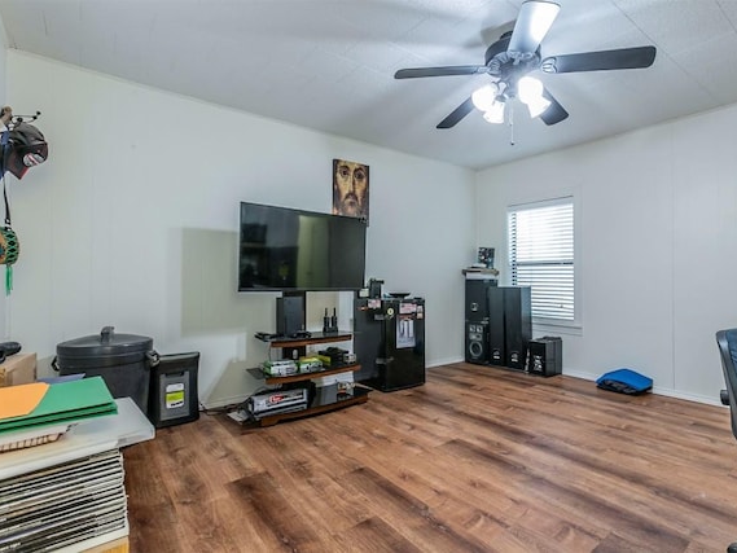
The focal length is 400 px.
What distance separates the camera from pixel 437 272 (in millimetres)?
5041

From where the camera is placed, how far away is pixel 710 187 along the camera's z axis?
11.2ft

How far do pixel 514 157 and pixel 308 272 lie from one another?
3.09 metres

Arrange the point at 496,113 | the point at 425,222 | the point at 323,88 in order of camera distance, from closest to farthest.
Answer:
the point at 496,113 < the point at 323,88 < the point at 425,222

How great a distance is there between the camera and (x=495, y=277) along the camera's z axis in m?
5.15

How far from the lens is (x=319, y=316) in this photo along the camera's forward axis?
13.1 feet

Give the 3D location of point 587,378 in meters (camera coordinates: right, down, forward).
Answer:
(2.41, 1.12, 4.27)

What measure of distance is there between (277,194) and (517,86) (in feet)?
7.62

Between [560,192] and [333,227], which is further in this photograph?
[560,192]

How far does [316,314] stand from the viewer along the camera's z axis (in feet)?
13.1

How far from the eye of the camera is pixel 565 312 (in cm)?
455

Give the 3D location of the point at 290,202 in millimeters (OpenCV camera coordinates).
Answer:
(-747, -717, 3916)

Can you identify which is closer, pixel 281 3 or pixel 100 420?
pixel 100 420

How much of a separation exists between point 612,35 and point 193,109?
3121mm

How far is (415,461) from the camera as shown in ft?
7.89

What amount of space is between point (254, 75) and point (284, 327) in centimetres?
194

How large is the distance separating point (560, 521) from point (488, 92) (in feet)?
7.66

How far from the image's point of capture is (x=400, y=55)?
2664 millimetres

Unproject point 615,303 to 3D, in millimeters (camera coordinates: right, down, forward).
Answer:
(2593, 284, 4059)

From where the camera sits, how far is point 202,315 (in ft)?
11.2

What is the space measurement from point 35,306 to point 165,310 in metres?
0.78

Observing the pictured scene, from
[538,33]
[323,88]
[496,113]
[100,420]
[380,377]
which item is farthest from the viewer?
[380,377]

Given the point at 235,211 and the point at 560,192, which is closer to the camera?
the point at 235,211
